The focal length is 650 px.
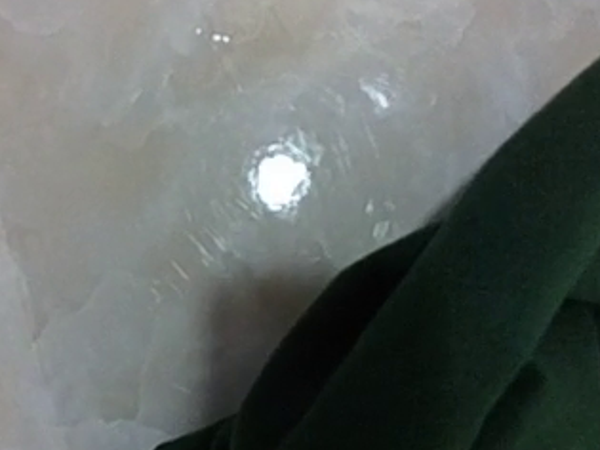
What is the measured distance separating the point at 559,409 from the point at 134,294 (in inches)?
4.06

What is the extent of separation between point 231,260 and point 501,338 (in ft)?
0.229

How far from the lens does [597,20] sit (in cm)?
15.6

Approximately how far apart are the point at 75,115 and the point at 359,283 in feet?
0.260

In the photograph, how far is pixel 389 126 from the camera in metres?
0.152

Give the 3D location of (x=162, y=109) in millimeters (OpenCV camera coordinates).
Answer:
(-33, -28, 151)

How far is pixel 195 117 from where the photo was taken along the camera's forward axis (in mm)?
151

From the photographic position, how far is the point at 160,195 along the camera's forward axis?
150mm

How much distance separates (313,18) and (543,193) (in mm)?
76

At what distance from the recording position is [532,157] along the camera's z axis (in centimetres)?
10.8

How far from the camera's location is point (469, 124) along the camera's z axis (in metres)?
0.153

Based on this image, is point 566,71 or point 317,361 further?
point 566,71

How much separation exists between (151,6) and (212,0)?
0.015 m

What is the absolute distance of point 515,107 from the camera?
154 mm

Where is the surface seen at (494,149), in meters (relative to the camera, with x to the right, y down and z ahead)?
(0.047, -0.018, 0.153)

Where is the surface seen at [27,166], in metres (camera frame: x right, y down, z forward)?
(-0.067, -0.014, 0.150)

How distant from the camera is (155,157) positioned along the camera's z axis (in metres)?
0.150

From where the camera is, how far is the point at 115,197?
15.0 cm

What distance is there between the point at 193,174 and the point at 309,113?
0.031 metres
